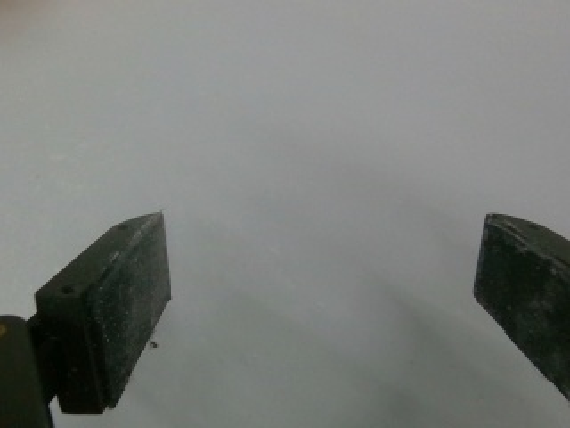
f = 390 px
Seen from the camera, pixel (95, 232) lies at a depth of 127 millimeters.
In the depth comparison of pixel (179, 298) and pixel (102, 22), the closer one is pixel (179, 298).
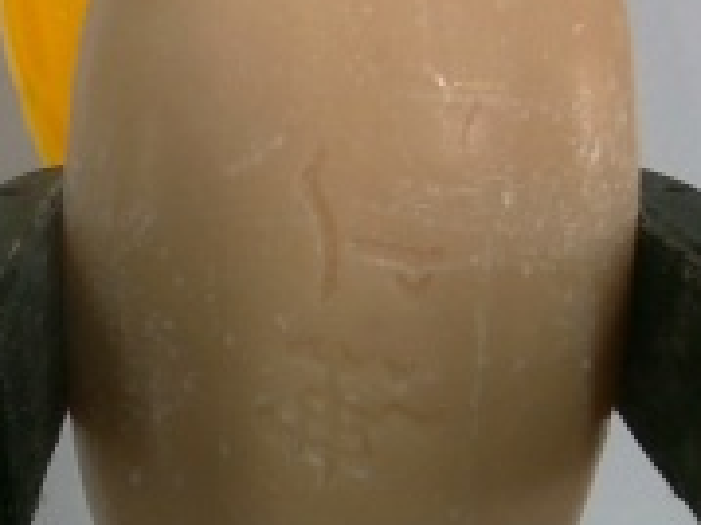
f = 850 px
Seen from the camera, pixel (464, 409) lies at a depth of 77 millimeters.
